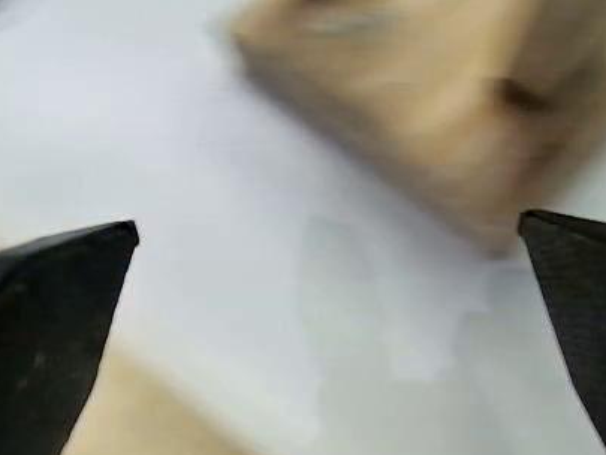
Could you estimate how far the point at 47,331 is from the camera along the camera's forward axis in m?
0.07

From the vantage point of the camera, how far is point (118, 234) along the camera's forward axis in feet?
0.30

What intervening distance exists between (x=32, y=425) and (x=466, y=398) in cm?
11.1

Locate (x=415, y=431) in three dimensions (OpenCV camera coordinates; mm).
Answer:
(32, 58, 131)

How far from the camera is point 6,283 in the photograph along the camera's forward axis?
6.1cm

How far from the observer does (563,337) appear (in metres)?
0.09

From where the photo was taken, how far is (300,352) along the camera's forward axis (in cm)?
14.5

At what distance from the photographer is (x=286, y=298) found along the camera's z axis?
0.15 metres

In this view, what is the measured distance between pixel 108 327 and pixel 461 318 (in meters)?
0.10

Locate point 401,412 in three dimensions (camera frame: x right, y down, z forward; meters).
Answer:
(0.029, 0.053, 0.134)

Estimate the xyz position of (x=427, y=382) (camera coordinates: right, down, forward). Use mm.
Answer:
(37, 46, 136)

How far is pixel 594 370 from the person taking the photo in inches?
3.02

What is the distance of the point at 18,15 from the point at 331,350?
0.28 m

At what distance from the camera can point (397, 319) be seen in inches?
5.72

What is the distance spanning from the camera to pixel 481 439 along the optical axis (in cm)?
12.7
